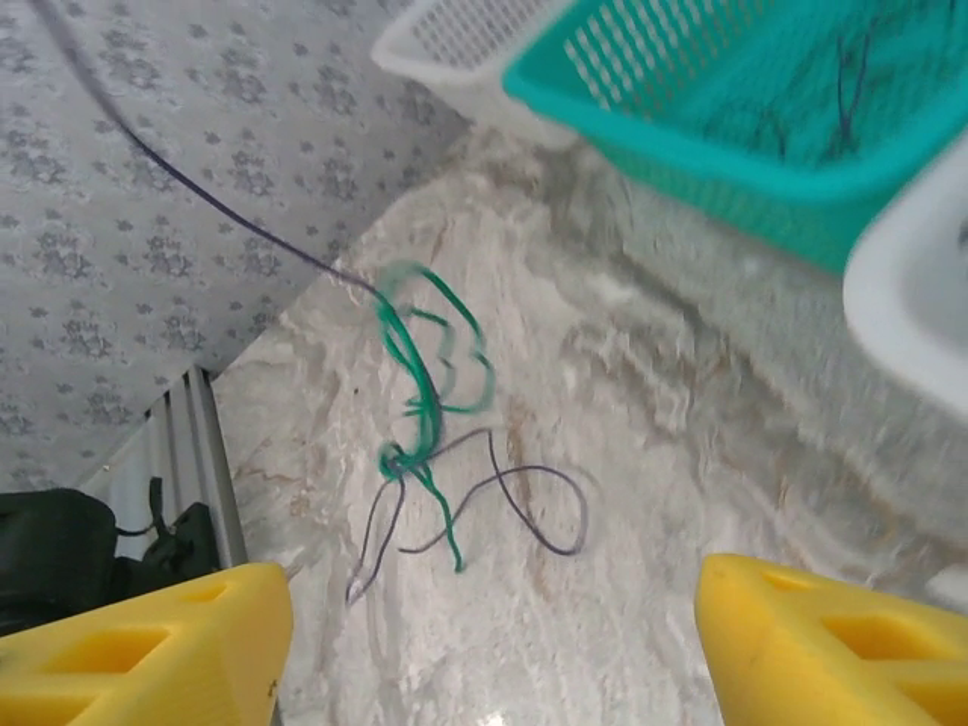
Query: What's the lateral misalignment of the teal basket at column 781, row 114 relative to the jaws, in mm?
Result: It comes to 182 mm to the right.
Query: What's the gripper-frame vertical offset between the gripper's line and the teal basket, in mm?
Result: 57 mm up.
Query: From the tips of the fingers, how far forward along the approach axis is the teal basket, in mm?
Result: Approx. 321 mm.
